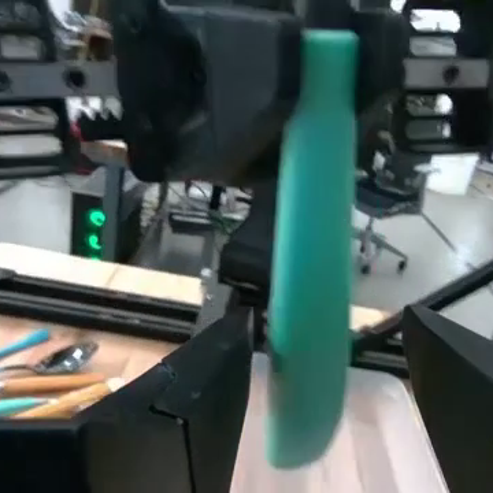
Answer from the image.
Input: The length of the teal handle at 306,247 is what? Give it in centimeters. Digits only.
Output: 9.3
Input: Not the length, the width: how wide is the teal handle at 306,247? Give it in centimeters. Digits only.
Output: 1.6
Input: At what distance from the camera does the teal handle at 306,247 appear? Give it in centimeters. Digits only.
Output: 8.8
